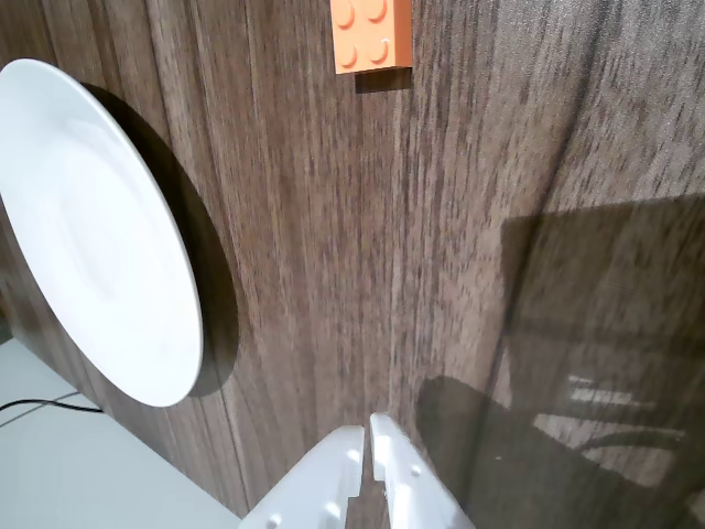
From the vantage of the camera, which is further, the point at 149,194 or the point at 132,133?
the point at 132,133

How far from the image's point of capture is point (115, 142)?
0.17m

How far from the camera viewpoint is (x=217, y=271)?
186 millimetres

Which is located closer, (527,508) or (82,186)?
(527,508)

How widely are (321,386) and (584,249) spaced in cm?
11.4

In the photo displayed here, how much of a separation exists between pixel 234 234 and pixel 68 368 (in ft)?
1.15

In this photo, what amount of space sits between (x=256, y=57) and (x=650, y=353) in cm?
14.1

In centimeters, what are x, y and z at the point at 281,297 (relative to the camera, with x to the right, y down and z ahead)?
(-1.8, 0.4, 16.5)

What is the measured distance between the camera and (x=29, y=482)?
376 mm

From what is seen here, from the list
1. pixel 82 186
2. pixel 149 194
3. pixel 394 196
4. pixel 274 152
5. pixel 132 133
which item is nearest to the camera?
pixel 394 196

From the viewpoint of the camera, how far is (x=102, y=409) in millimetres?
397

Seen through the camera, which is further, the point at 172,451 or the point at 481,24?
the point at 172,451

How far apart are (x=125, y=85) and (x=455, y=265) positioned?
0.17 m

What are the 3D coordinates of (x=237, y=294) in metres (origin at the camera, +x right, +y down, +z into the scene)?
(-0.041, 0.004, 0.184)

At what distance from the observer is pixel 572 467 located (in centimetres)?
11.4

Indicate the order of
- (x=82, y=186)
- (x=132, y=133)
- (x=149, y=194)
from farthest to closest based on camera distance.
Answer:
1. (x=82, y=186)
2. (x=132, y=133)
3. (x=149, y=194)

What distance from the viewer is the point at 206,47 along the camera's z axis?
139mm

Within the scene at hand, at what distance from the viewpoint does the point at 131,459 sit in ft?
1.26

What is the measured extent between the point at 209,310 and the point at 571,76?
176mm

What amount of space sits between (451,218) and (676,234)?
0.159 ft

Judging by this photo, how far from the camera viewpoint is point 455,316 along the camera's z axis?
118 millimetres

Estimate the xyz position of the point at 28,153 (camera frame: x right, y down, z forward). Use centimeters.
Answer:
(-17.3, -7.8, 22.5)

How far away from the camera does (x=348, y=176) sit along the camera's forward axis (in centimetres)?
12.3
